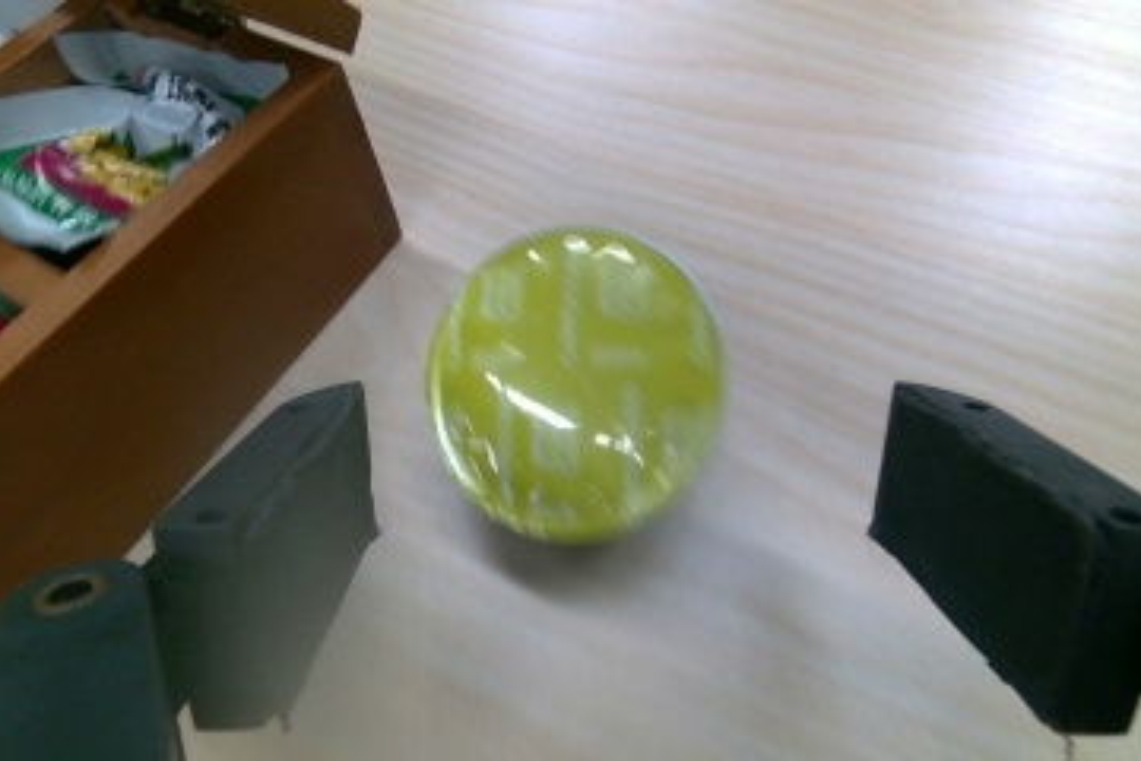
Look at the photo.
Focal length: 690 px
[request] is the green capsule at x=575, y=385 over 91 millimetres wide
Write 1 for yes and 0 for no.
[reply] 0
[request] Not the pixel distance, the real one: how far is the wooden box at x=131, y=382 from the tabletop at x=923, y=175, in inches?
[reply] About 7.4 inches.
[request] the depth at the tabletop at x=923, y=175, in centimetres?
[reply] Roughly 17.8 centimetres from the viewpoint.
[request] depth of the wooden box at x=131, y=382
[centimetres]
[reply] The wooden box at x=131, y=382 sits about 12.3 centimetres away.
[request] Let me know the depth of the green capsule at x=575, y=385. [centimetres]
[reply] Maybe 11.1 centimetres.
